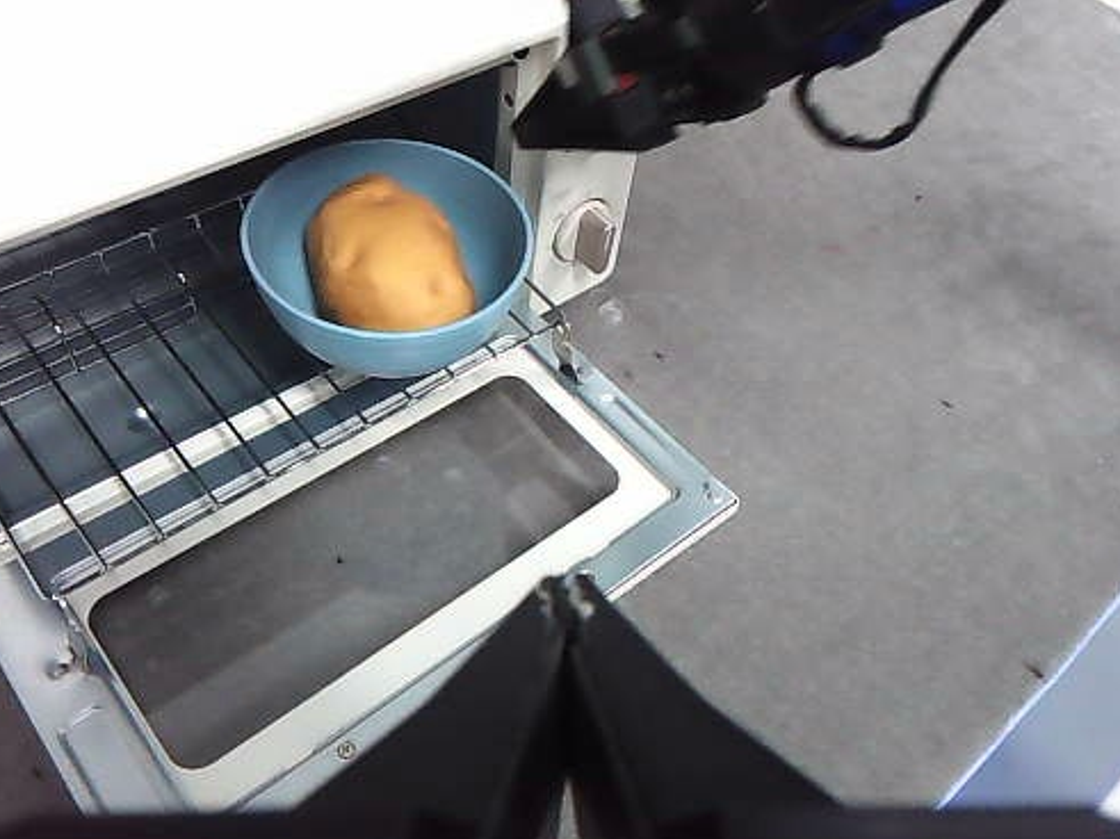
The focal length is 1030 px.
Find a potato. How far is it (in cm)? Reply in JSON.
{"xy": [391, 256], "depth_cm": 44.2}
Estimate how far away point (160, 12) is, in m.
0.397
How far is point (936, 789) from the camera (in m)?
0.447
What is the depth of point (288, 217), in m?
0.470
